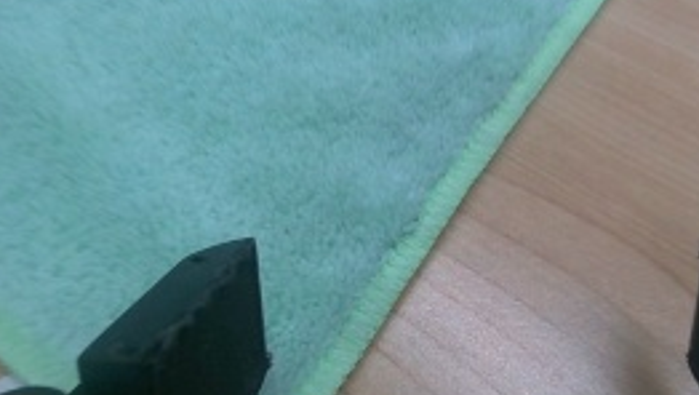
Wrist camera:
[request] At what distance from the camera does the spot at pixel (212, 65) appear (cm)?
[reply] 16.1 cm.
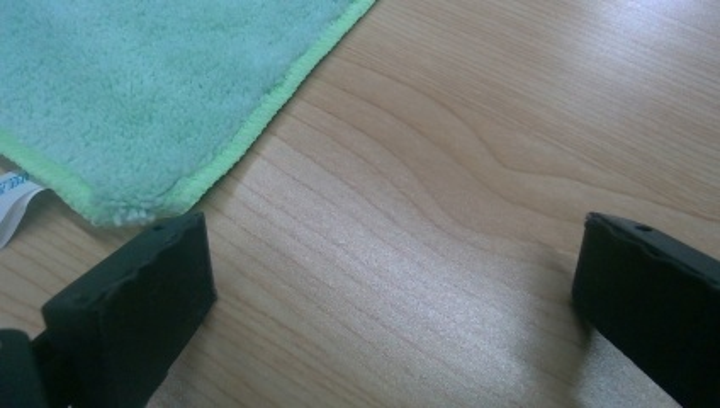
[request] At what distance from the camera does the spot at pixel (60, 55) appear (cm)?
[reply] 13.2 cm.
